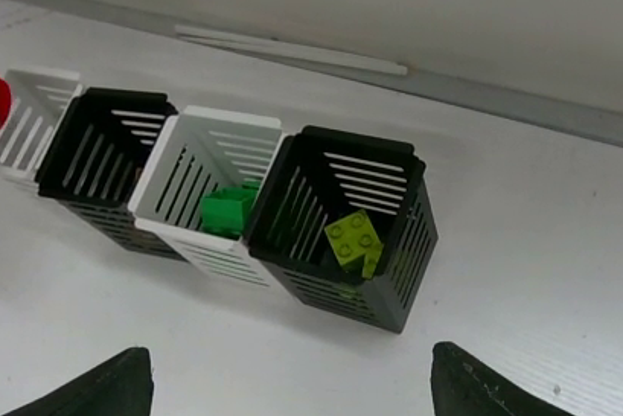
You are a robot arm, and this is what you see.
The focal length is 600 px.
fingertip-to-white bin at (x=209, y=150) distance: 11.6in
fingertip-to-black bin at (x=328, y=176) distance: 10.0in
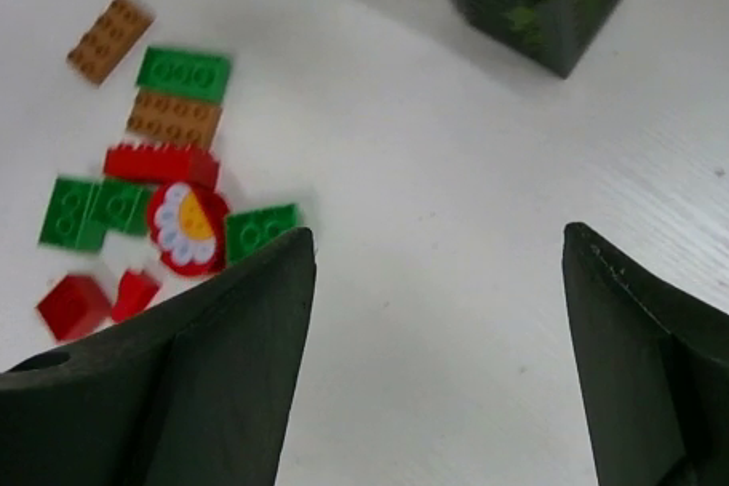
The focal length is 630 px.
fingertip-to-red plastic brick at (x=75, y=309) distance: 13.8in
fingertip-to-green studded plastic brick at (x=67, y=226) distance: 14.4in
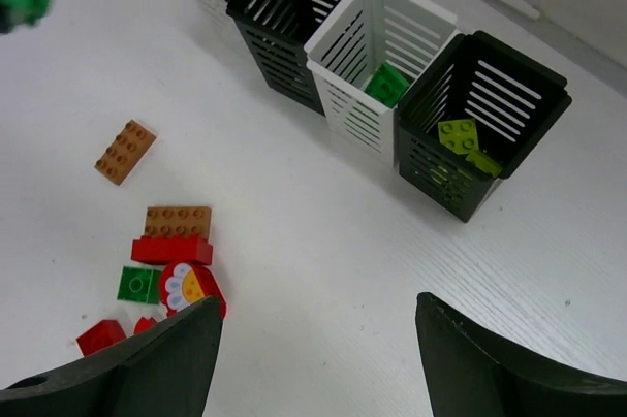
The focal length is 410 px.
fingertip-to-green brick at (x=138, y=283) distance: 11.1in
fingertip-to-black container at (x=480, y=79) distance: 9.4in
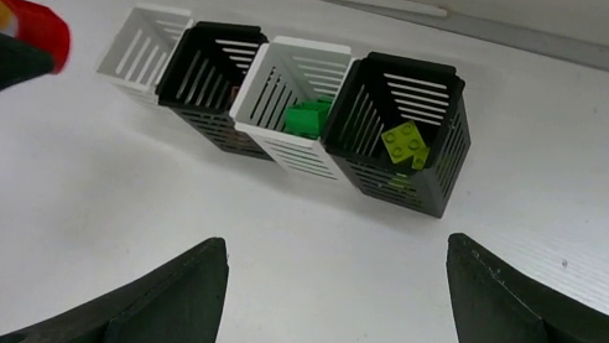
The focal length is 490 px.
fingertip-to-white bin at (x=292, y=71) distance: 12.2in
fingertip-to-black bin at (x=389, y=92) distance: 10.6in
